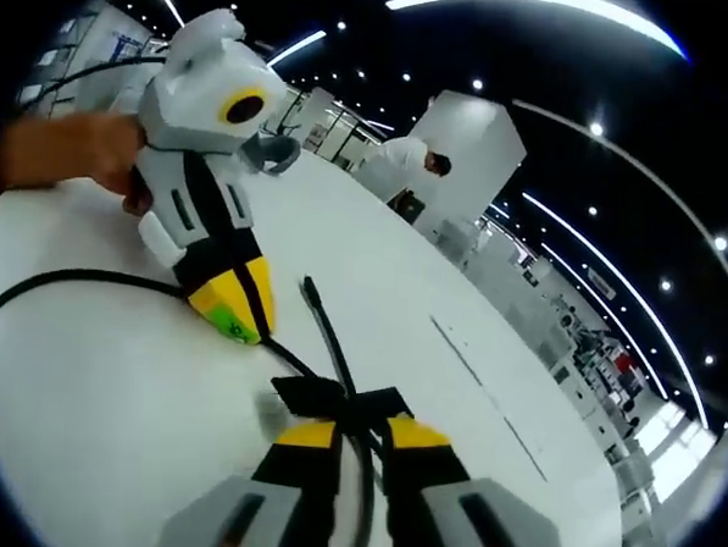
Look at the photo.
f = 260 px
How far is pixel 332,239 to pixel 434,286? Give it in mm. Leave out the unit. 275
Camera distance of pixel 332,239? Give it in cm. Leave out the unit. 40.1
